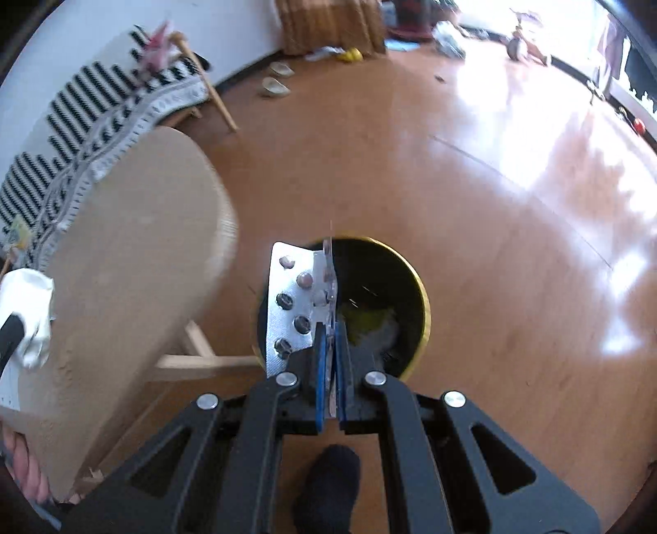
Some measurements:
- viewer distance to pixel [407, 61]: 111.2 centimeters
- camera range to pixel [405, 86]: 96.8 centimeters
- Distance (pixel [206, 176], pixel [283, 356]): 19.6 centimeters
